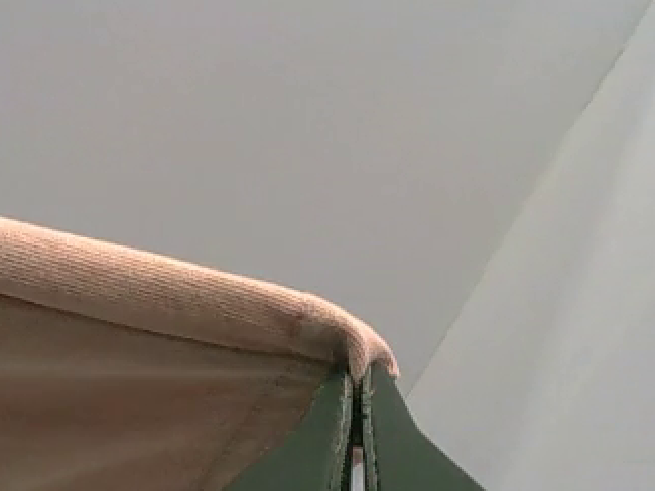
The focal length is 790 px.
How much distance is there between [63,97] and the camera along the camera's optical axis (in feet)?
2.29

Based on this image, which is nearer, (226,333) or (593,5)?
(226,333)

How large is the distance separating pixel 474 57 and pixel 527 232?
174 mm

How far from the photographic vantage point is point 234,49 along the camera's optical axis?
69.6cm

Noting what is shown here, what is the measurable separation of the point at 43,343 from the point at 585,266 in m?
0.57

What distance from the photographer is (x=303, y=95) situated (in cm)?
71.5

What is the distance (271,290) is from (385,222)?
62.5cm

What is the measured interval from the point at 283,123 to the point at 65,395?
23.08 inches

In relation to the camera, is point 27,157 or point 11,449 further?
point 27,157

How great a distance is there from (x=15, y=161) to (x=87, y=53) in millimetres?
118

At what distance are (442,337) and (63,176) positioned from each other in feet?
1.31

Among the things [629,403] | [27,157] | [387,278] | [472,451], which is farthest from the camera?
[387,278]

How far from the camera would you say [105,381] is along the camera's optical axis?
0.15 meters

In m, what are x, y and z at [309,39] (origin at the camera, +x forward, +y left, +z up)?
(0.700, 0.015, 0.180)

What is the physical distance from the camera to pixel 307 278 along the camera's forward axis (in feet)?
2.55

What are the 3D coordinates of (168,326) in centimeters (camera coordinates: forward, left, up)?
(14.4, 2.9, -1.5)

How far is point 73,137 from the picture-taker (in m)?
0.71

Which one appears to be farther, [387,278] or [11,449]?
[387,278]

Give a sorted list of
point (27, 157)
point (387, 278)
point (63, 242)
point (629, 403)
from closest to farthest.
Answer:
1. point (63, 242)
2. point (629, 403)
3. point (27, 157)
4. point (387, 278)

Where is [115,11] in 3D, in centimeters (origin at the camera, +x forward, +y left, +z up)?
(67.7, 17.6, 19.6)

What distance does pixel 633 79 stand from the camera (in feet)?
2.42

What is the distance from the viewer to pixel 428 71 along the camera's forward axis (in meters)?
0.72

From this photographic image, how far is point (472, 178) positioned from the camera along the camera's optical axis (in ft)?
2.50
